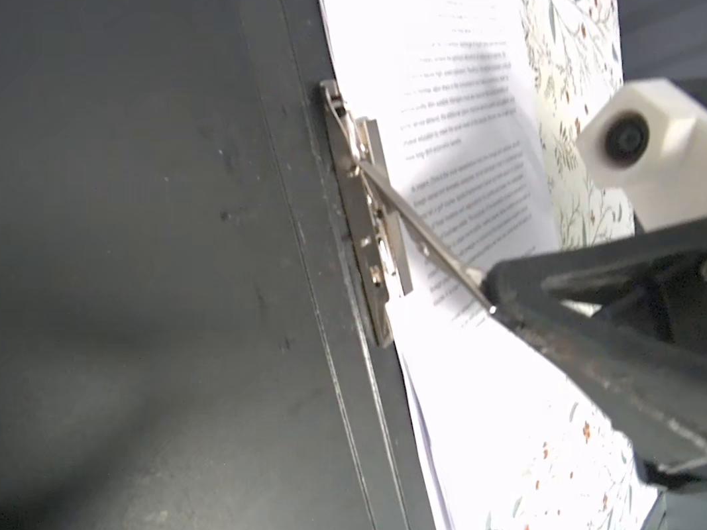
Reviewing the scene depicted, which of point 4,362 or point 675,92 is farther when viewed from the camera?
point 675,92

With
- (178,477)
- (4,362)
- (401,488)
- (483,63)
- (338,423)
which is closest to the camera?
(4,362)

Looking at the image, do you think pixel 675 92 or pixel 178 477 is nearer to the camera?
pixel 178 477

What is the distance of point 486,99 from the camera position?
30.2 centimetres

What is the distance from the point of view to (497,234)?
29.9 cm

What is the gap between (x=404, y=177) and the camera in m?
0.215

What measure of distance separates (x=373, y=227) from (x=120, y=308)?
108 mm

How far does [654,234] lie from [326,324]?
0.107 meters

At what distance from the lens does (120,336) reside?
9.7 cm

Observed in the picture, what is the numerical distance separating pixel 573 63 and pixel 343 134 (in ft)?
1.233

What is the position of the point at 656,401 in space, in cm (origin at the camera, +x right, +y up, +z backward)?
(8.5, -3.8, -14.8)

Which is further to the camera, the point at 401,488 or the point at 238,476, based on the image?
the point at 401,488

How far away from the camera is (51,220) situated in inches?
3.43

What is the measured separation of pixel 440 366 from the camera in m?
0.229

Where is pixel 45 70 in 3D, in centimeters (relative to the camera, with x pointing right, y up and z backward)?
(-6.8, 4.0, -9.0)

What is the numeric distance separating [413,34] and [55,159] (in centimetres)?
19.0

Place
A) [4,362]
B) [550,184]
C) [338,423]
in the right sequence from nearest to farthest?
[4,362] < [338,423] < [550,184]

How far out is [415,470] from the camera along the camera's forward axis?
0.203 m

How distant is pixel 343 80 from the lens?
0.594 feet

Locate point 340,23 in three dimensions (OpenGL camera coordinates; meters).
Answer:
(-0.007, 0.086, -0.183)

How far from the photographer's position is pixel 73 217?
9.1 cm

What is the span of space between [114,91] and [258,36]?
0.057m
